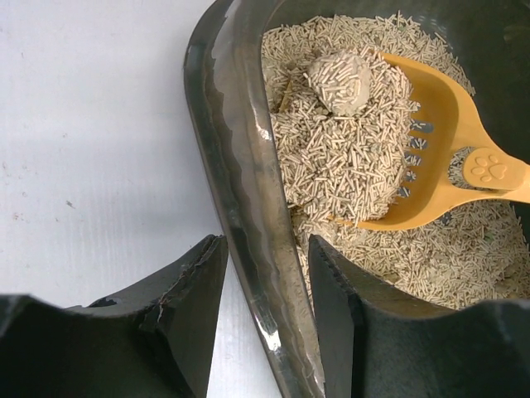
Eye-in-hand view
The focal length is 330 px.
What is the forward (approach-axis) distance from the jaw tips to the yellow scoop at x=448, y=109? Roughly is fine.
9 cm.
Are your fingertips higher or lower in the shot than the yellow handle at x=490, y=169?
Lower.
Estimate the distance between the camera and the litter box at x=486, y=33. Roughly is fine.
25 cm.
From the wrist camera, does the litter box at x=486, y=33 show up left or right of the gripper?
Right.
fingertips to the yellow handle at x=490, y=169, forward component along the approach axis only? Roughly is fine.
4 cm.
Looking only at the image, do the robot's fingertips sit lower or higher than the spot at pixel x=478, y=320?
Higher.
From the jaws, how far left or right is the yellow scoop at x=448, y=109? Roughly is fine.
11 cm right.
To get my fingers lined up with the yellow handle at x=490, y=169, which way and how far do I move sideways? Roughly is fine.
12 cm right.
